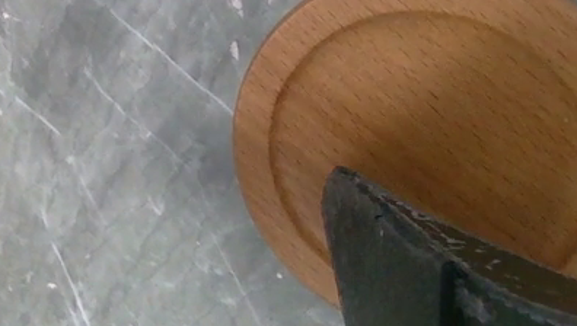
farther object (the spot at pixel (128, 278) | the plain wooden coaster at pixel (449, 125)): the spot at pixel (128, 278)
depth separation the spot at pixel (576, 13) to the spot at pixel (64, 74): 53 mm
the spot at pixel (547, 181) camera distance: 142 mm
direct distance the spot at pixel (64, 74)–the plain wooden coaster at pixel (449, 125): 110 mm
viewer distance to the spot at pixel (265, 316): 188 mm
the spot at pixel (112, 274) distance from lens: 204 mm
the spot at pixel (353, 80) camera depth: 148 mm
